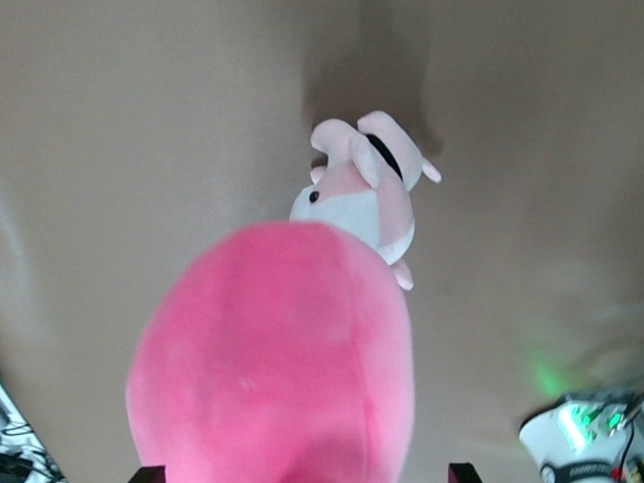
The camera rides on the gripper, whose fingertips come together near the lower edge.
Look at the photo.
Input: how far to strafe and how far to raise or lower to aim at the pink toy at <271, 376>
[A] 0.6 inches left, 1.0 inches down [B] 0.6 inches left, 1.0 inches up
Output: [B] 0.6 inches left, 1.0 inches up
Input: Tell me whether the jaws would still fall short of the pink toy at <271, 376> once pushed 2 inches along their axis.
[A] Yes [B] No
Output: [B] No
